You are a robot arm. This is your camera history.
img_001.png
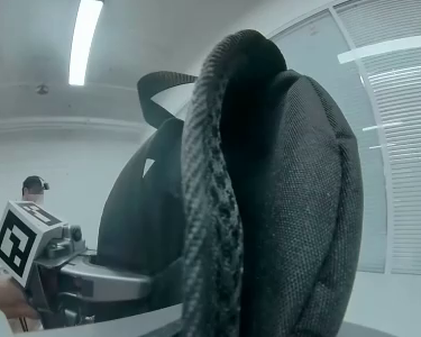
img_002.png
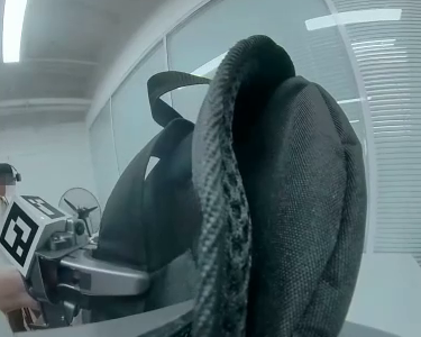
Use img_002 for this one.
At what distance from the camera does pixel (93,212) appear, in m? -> 2.26 meters
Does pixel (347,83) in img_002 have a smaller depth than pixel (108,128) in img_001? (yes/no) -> yes
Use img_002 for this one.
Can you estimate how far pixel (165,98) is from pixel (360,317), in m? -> 1.57 meters
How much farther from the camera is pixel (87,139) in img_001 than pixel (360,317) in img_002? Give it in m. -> 2.65 meters
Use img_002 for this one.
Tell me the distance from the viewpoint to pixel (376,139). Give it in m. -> 0.50 meters
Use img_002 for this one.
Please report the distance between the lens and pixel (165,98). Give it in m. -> 1.29 meters
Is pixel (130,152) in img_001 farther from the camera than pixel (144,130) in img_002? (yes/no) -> yes
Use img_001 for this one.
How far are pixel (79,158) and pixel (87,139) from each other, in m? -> 0.36 meters
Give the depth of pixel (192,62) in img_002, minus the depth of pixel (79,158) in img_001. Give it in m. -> -1.60 meters
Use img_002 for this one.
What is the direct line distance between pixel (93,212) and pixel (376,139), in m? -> 3.05 meters
